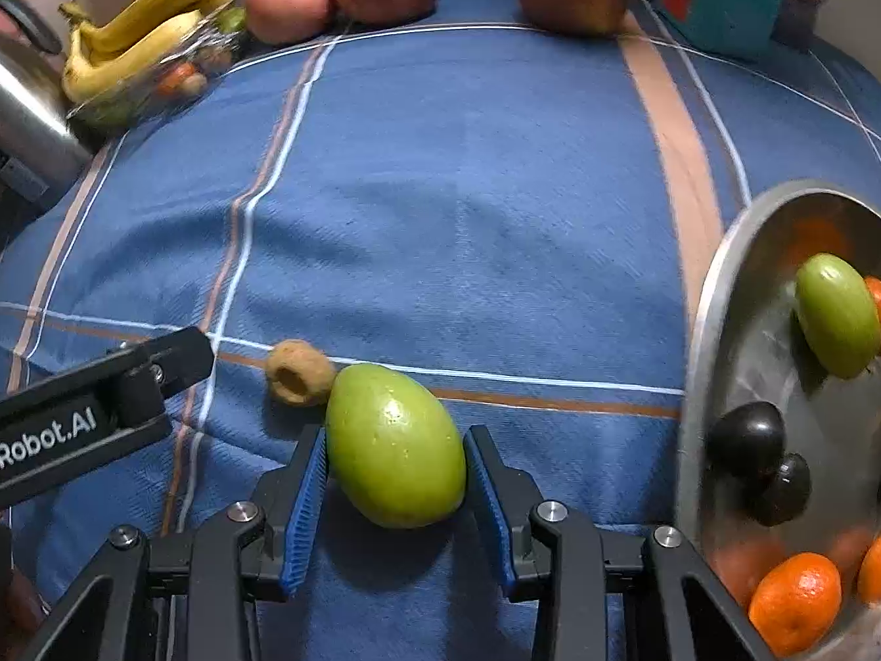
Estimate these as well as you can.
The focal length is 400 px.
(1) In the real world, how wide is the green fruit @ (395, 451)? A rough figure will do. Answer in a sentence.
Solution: I'd estimate 0.04 m.
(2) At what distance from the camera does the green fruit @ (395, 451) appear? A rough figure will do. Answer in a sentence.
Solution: I'd say 0.10 m.
